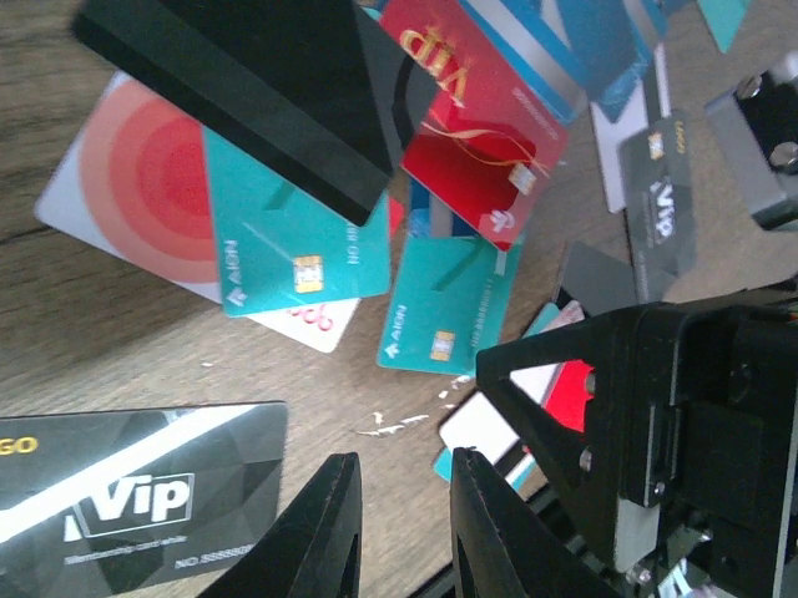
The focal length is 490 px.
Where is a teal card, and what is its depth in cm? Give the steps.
Location: (453, 287)
Opposite edges: (432, 371), (465, 238)
Apparent size = sqrt((465 - 432)^2 + (371 - 238)^2) = 137 px
Physical size ≈ 5.1 cm
Depth = focal length * physical size / apparent size = 490 * 5.1 / 137 = 18.2 cm
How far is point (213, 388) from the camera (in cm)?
14.0
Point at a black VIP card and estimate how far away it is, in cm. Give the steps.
Location: (661, 223)
Opposite edges: (652, 126), (666, 291)
Apparent size = sqrt((666 - 652)^2 + (291 - 126)^2) = 166 px
Physical size ≈ 8.6 cm
Depth = focal length * physical size / apparent size = 490 * 8.6 / 166 = 25.4 cm
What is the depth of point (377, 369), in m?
0.169
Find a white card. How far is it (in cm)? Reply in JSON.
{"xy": [117, 193], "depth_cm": 11.8}
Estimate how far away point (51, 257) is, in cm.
11.3
